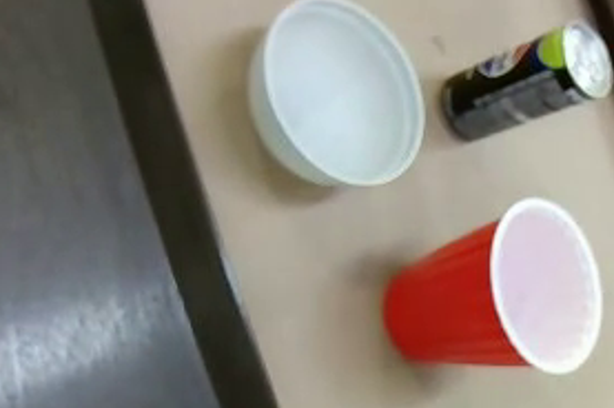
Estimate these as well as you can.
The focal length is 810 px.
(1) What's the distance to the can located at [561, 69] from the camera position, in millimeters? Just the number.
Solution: 477
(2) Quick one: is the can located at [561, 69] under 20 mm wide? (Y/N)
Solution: N
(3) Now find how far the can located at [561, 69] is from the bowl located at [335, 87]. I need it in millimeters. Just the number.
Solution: 140
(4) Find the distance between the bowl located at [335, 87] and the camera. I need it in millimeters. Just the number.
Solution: 479
